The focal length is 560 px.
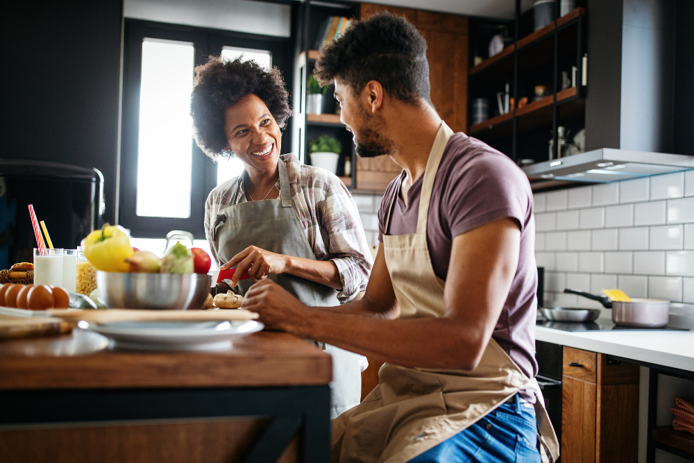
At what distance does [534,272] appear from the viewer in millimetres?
1146

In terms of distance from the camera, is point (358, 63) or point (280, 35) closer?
point (358, 63)

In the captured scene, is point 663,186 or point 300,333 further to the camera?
point 663,186

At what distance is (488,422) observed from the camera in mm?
1048

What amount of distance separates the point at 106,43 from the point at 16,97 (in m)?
0.52

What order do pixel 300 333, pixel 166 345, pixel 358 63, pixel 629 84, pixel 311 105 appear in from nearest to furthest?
1. pixel 166 345
2. pixel 300 333
3. pixel 358 63
4. pixel 629 84
5. pixel 311 105

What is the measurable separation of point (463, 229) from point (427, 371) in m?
0.33

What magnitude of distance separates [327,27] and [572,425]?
2.54 meters

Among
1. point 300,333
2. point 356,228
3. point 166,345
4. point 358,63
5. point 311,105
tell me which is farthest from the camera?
point 311,105

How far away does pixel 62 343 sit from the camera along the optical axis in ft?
2.41

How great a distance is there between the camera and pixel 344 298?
1.85 m

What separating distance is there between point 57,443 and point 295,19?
3.52 m

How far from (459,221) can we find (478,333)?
21 centimetres

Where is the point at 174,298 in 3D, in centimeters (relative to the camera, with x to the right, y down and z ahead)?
(-27, 11, 88)

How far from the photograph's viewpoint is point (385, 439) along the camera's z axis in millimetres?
1162

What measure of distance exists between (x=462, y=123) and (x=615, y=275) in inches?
53.1

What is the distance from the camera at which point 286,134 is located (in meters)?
3.88

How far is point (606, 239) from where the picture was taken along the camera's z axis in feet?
9.37

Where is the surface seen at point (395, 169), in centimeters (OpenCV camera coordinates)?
(31, -39, 354)

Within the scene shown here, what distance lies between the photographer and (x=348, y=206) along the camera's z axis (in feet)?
5.87

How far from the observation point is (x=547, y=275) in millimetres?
3328

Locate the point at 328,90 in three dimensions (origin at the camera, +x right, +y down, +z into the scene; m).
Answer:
(-0.12, -0.89, 3.55)

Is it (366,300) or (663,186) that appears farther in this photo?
(663,186)
